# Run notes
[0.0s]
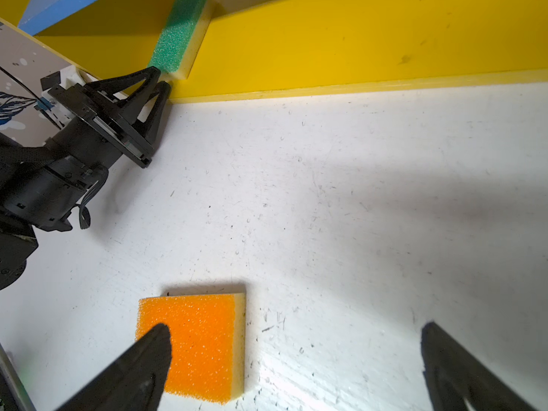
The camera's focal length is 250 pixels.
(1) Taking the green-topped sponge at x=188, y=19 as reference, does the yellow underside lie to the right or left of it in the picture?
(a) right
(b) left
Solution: a
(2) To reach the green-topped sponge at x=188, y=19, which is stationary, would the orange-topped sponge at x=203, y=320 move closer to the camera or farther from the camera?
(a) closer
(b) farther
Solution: b
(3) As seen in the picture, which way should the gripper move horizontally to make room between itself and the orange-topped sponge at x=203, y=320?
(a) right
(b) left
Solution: a
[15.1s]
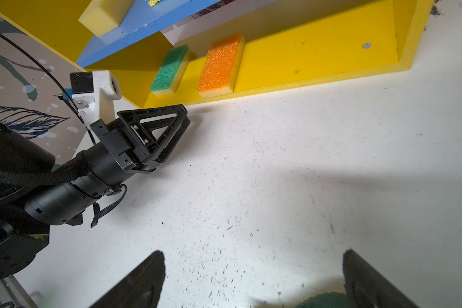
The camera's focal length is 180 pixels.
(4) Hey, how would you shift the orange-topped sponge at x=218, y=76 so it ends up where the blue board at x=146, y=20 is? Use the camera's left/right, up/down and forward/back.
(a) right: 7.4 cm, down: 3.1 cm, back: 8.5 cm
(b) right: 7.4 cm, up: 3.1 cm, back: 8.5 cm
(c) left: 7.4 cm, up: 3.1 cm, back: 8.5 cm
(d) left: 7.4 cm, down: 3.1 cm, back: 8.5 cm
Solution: c
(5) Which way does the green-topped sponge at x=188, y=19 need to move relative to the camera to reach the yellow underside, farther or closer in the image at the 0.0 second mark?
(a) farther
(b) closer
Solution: b
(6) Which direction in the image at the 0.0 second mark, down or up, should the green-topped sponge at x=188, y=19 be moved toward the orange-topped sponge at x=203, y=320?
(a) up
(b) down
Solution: b
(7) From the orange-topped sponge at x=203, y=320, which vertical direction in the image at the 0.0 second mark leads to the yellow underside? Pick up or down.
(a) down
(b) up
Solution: b
